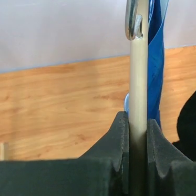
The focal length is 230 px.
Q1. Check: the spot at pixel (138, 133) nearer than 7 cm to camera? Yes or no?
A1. No.

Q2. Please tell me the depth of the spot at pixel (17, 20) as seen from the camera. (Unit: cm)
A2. 56.1

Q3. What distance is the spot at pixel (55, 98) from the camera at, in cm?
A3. 68.0

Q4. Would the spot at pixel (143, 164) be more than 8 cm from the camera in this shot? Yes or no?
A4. Yes.

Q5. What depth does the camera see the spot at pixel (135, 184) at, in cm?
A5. 10.2

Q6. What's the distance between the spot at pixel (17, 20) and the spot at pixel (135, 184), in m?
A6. 0.546

